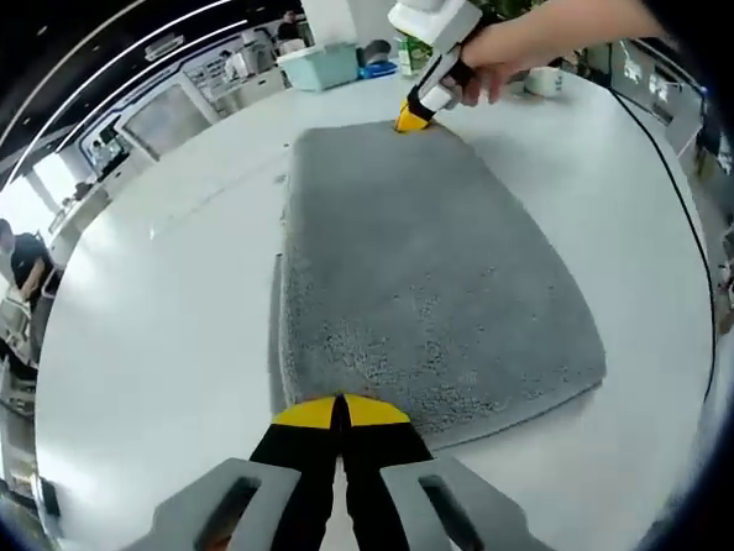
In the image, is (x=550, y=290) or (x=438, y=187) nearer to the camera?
(x=550, y=290)

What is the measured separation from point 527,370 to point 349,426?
8.5 cm

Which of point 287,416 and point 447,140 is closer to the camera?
point 287,416

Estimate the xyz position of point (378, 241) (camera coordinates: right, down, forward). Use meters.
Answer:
(0.007, -0.020, 0.156)

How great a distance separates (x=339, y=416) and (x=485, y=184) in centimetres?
18.6

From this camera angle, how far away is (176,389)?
13.6cm

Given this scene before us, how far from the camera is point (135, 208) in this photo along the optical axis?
389 mm

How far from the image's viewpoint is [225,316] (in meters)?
0.168

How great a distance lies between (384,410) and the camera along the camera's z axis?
0.090 m

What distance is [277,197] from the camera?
0.818 feet

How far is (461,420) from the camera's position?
0.315 feet

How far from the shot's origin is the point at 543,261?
13.4cm

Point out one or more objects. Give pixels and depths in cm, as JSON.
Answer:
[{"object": "teal plastic bin", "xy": [321, 64], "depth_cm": 50.6}, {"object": "white table", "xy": [176, 324], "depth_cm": 17.2}]

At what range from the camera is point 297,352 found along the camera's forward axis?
0.123 m

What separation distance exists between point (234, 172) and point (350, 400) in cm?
35.6

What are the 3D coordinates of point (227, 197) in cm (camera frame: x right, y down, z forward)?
(-16.9, -9.7, 27.9)

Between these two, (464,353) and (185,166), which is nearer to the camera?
(464,353)

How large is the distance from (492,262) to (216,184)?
356mm
